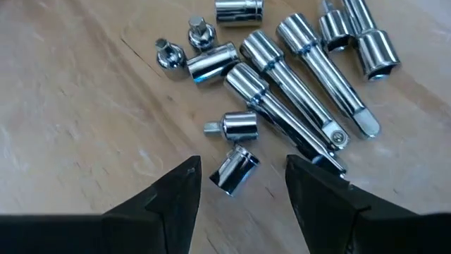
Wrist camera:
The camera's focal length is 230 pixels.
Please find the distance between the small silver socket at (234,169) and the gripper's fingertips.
Something like 7 millimeters.
